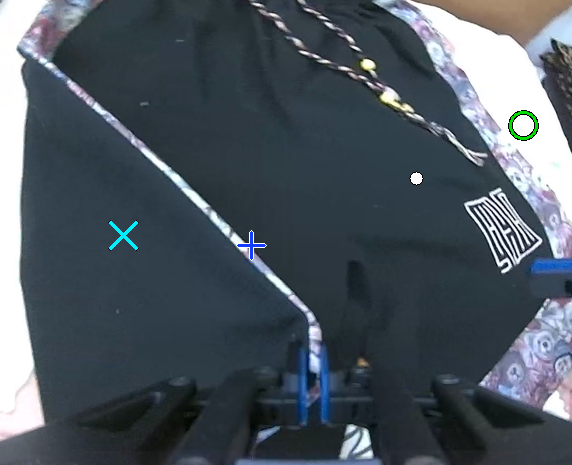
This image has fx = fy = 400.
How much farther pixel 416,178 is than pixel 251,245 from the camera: 8cm.
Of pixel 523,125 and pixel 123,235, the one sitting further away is pixel 523,125.
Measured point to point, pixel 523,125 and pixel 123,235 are 53cm apart.
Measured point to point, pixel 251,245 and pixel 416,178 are 17cm apart.
